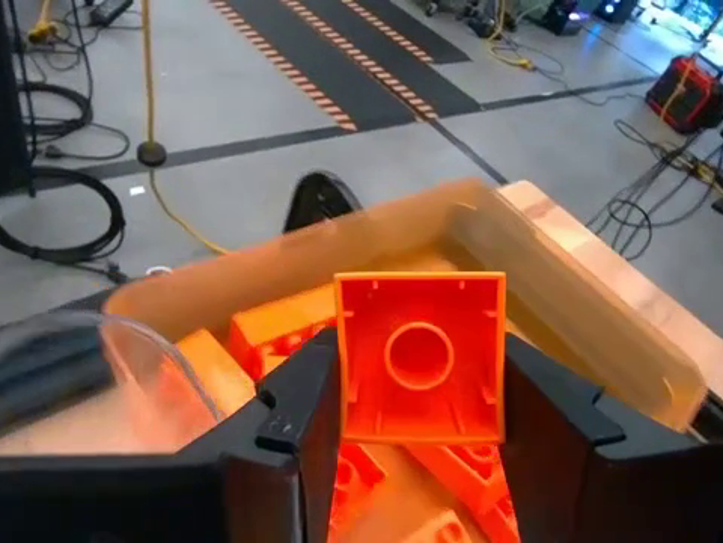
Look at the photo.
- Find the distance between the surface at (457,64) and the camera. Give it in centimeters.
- About 290.4 centimeters.
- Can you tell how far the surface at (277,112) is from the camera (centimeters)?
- About 198.3 centimeters.
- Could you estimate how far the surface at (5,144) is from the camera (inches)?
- About 45.3 inches.
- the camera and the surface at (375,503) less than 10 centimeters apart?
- Nope.
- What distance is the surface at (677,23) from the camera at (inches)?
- About 166.3 inches.
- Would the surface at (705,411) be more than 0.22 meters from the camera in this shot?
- Yep.
